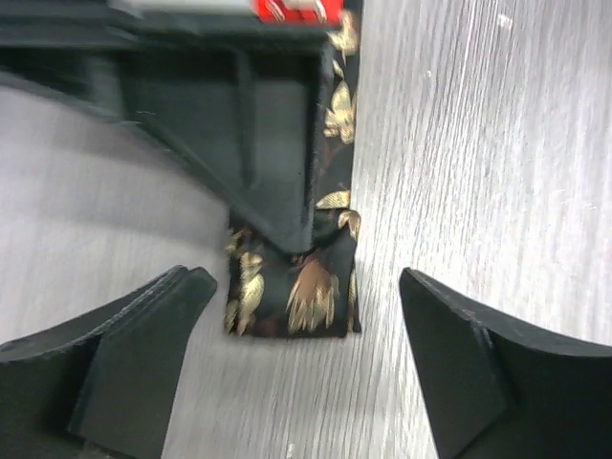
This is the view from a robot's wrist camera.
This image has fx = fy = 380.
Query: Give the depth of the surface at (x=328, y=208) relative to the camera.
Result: Looks like 18.7 cm.
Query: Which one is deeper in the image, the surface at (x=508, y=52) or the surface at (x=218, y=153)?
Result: The surface at (x=508, y=52) is farther.
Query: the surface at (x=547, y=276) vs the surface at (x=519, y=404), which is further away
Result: That's the surface at (x=547, y=276).
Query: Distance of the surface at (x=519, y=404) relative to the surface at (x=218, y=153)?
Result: I get 10.4 cm.
